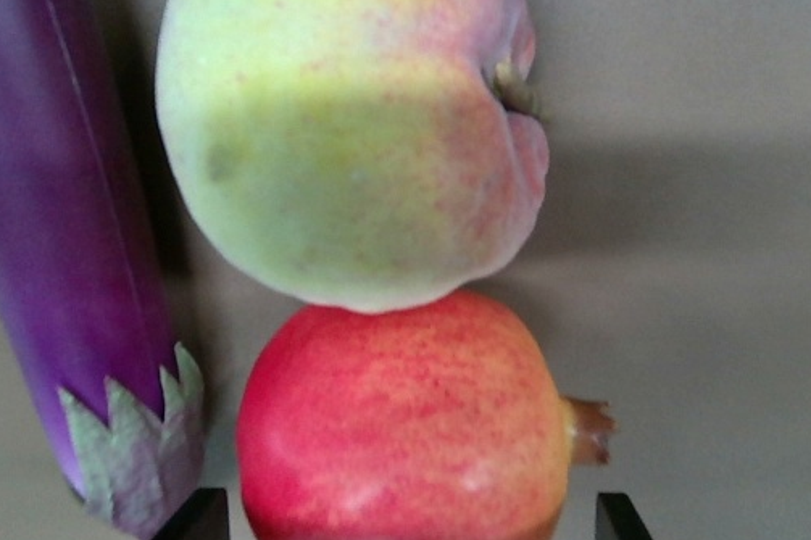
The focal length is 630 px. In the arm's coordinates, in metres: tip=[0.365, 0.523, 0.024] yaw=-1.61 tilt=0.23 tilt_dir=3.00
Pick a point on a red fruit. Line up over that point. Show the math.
Red fruit: pixel (410, 439)
Spot straight below the gripper: (417, 506)
Error right in the picture ≈ 0.002 m
Error up in the picture ≈ 0.043 m
Picture right, in the arm's axes = (cos(yaw), sin(yaw)) = (cos(-1.61), sin(-1.61)) = (-0.039, -0.999)
Picture up, in the arm's axes = (-sin(yaw), cos(yaw)) = (0.999, -0.039)
Move = error right × picture right + error up × picture up = 0.002 × (-0.039, -0.999) + 0.043 × (0.999, -0.039) = (0.043, -0.004) m
Target = tip + move = (0.365, 0.523) + (0.043, -0.004) = (0.408, 0.519) m
Distance to move = √(0.043² + (-0.004)²) = 0.043 m
Lined up already (within 0.02 m)? 0.043 ≥ 0.02, so no
